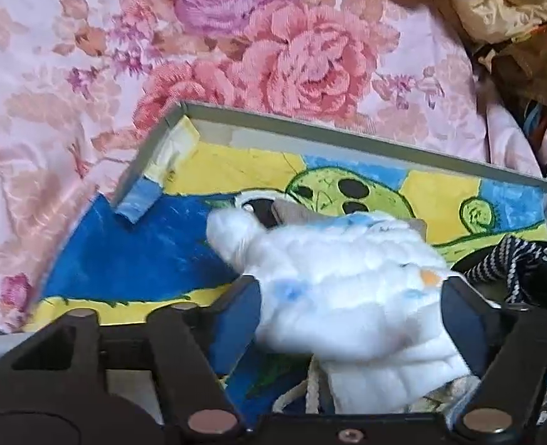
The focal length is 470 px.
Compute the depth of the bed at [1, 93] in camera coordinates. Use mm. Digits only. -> 315
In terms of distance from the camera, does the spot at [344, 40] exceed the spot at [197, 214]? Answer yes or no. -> Yes
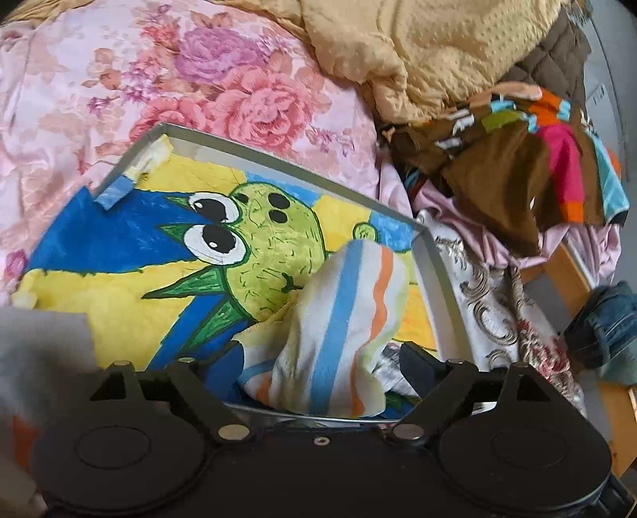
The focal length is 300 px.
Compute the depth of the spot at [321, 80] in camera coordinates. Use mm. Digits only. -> 402
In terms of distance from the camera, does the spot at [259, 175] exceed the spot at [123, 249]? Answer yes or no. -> Yes
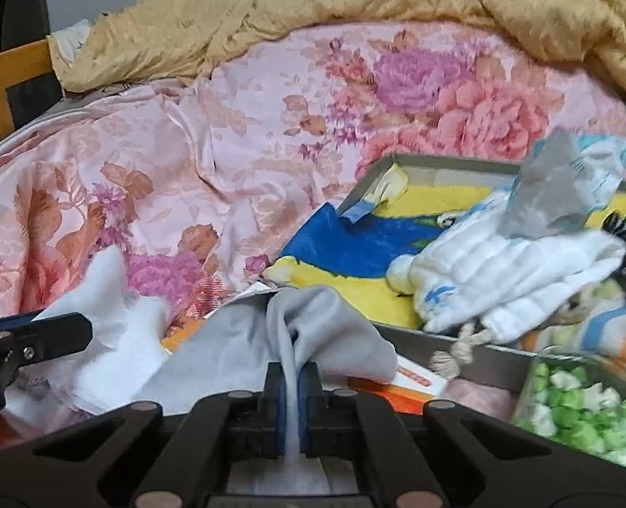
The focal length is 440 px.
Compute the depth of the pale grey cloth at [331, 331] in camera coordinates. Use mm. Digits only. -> 141
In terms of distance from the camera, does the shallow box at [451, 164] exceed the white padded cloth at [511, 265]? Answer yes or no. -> Yes
